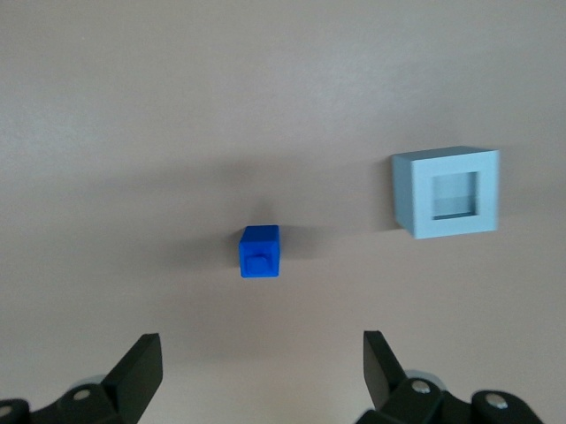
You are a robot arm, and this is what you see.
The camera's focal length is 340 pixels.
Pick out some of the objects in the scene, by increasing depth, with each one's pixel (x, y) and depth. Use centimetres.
blue block: [454, 190], 38.6 cm
blue block: [259, 247], 40.1 cm

